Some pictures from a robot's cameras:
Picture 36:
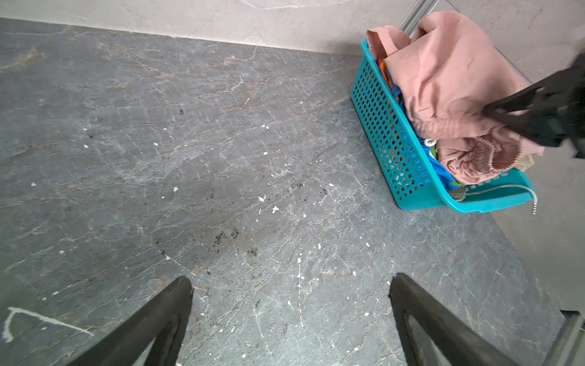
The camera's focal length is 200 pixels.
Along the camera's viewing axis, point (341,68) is 53.5 cm out.
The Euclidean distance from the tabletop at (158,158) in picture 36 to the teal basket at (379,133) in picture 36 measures 37.3 cm.
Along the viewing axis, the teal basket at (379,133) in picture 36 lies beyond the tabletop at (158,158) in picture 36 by 12.4 cm.
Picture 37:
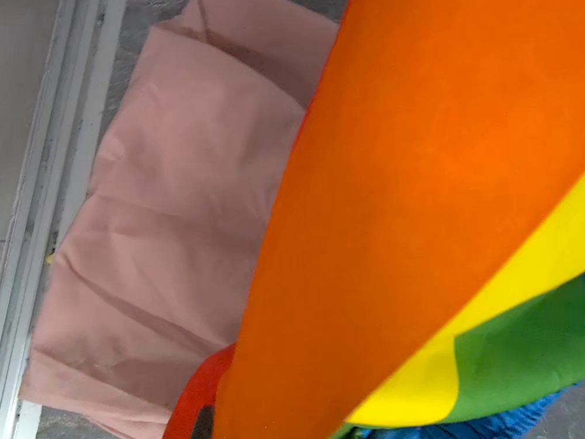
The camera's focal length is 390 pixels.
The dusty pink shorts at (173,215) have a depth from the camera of 28.1 cm.
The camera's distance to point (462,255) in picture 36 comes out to 38.4 cm.
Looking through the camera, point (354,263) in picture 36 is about 30.3 cm away.
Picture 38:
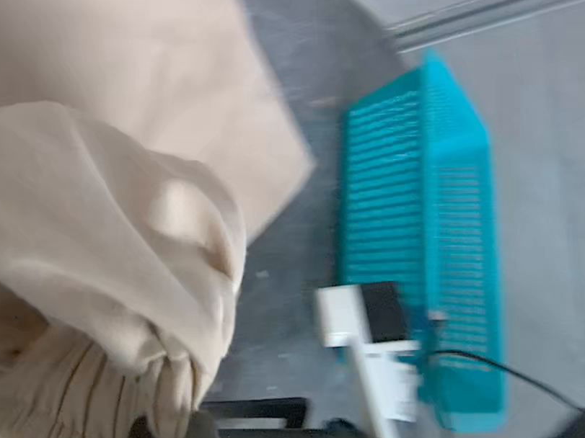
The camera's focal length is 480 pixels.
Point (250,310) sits 42.5 cm from the camera.
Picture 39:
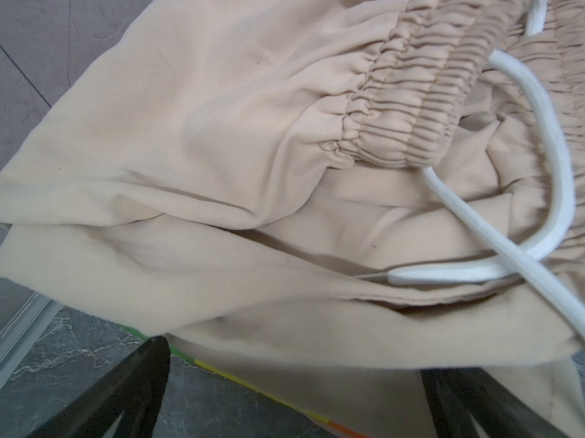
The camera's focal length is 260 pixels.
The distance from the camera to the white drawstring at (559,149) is 7.0 cm.
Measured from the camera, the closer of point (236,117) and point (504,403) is point (504,403).
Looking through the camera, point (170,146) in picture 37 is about 27.7 cm away.
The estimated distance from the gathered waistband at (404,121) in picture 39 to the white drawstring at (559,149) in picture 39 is 4.2 cm.
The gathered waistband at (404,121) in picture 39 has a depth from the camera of 7.7 cm.
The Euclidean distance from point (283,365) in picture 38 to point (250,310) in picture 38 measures 6.8 cm.
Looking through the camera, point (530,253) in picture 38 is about 76.3 cm away.
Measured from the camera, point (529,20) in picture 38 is 76.8 cm away.
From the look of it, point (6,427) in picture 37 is 29.1 cm from the camera.
